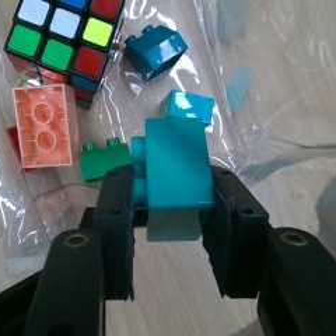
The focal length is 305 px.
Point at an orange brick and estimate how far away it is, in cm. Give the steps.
Position in the image: (45, 128)
Opposite edges: (43, 86), (50, 166)
Size in pixels = √((50 − 43)² + (166 − 86)²) = 80 px
True size ≈ 4.8 cm
Depth = focal length × true size ÷ size in pixels = 305 × 4.8 ÷ 80 = 18.3 cm
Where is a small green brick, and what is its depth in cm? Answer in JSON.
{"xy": [104, 161], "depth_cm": 18.5}
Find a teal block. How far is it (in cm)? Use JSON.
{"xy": [173, 173], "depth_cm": 9.4}
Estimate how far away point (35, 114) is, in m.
0.18
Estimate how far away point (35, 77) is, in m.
0.20
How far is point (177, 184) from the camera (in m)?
0.09
